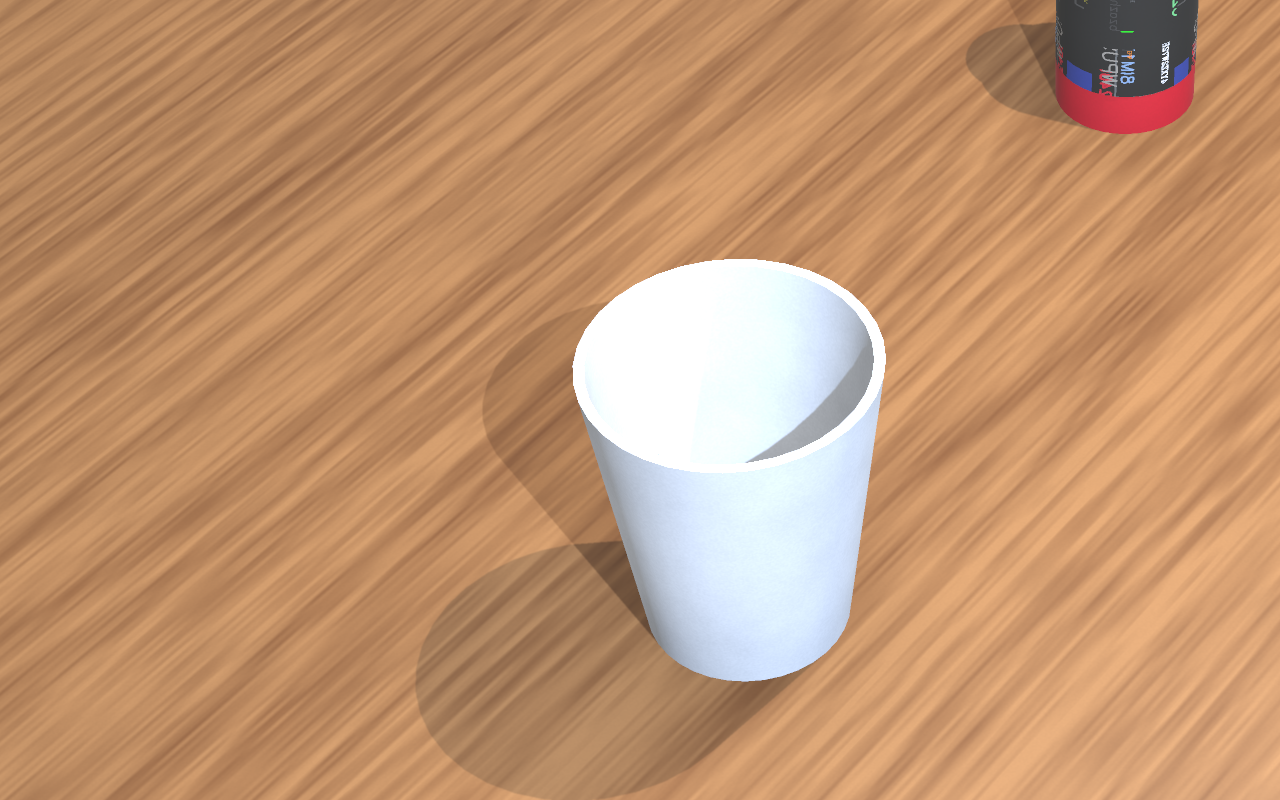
distance from camera to point x=637, y=513?
82.7 centimeters

Give the depth of the cup seen at x=736, y=397 relative to the camera.
87.8 centimeters

Tell me the distance from the camera to point x=1161, y=62.
100.6 centimeters

distance camera point x=1102, y=122
102.3 centimeters

What is the direct line distance between point x=1102, y=122 and the cup seen at x=736, y=397?
20.9 centimeters

